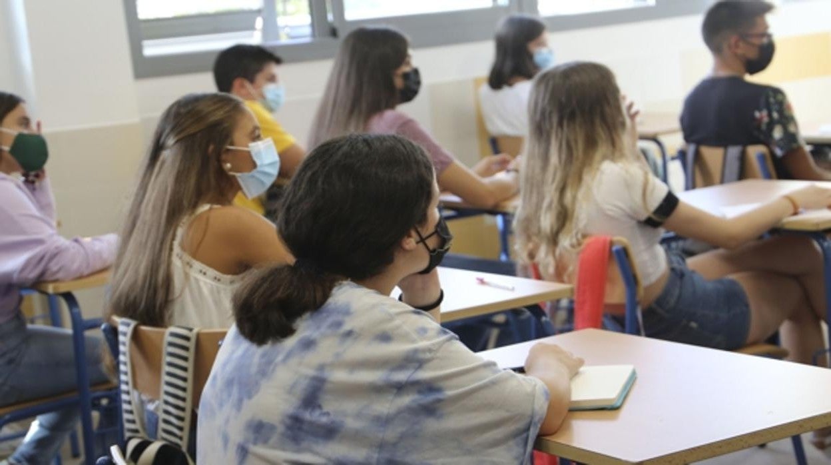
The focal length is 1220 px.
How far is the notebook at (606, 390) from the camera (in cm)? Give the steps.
Endpoints: (570, 384), (635, 381)
Actual span: about 10.6 cm
Apparent span = sqrt((635 - 570)^2 + (384 - 381)^2) = 65 px
Distance = focal length * actual span / apparent span = 1220 * 10.6 / 65 = 199.0 cm
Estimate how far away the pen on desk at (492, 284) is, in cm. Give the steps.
Endpoints: (475, 279), (514, 289)
Actual span: about 10.4 cm
Apparent span = sqrt((514 - 475)^2 + (289 - 279)^2) = 40 px
Distance = focal length * actual span / apparent span = 1220 * 10.4 / 40 = 317.2 cm
